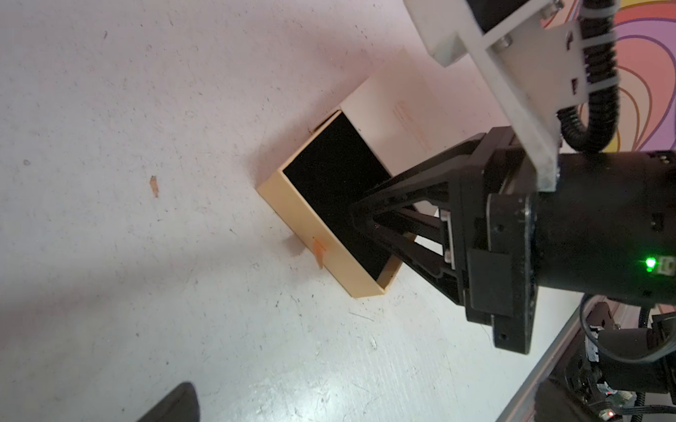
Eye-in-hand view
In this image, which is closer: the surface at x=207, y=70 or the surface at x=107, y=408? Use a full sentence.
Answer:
Between the surface at x=207, y=70 and the surface at x=107, y=408, the one closer to the camera is the surface at x=107, y=408.
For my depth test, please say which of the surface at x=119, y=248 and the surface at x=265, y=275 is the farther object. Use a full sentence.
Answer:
Out of the surface at x=119, y=248 and the surface at x=265, y=275, the one further from the camera is the surface at x=265, y=275.
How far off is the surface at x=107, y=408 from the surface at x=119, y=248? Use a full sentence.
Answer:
The surface at x=119, y=248 and the surface at x=107, y=408 are 57 mm apart.
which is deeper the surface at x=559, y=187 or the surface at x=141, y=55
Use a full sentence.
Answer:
Of the surface at x=559, y=187 and the surface at x=141, y=55, the more remote from the camera is the surface at x=141, y=55.
